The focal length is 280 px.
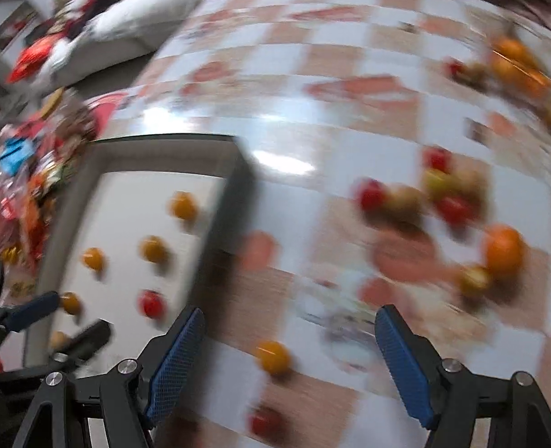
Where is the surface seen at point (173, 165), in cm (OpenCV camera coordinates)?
(-10.0, -5.7, 25.6)

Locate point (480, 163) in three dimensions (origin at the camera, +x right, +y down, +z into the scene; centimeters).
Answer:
(16.7, -5.3, 18.0)

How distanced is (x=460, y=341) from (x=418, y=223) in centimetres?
8.8

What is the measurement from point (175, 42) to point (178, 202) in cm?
34.3

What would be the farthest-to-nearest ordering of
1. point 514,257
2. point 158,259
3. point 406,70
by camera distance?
point 406,70
point 158,259
point 514,257

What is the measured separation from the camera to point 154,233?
0.232 m

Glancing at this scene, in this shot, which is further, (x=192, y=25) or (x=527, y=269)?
(x=192, y=25)

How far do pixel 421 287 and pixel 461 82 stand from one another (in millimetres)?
215

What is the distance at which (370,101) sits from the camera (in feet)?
0.743

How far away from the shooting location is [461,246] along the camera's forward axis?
0.165 m

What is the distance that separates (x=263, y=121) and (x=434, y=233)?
176mm

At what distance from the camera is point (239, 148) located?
0.670 ft

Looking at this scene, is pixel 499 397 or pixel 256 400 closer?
pixel 499 397

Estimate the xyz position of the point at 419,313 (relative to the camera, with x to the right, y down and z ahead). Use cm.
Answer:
(9.4, 5.8, 15.9)

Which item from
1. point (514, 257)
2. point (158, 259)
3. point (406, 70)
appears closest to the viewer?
point (514, 257)

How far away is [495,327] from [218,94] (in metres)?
0.335

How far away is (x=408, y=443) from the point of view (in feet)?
0.417

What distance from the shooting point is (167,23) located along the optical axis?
965 mm

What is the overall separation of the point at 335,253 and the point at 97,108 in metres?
0.958

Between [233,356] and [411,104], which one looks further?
[411,104]

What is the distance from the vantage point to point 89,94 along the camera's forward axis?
152.5 cm

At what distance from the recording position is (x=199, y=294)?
0.186 meters

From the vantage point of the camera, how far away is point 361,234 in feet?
0.618
